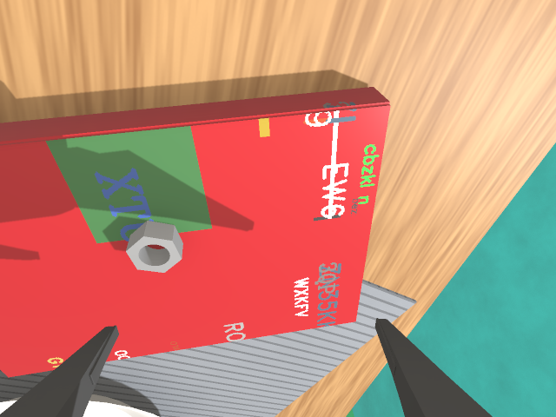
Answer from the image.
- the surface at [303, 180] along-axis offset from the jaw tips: 36 millimetres
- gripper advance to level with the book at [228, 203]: 33 millimetres
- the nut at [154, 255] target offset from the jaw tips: left by 42 millimetres, then up by 13 millimetres, then forward by 29 millimetres
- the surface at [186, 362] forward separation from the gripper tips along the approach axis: 73 millimetres
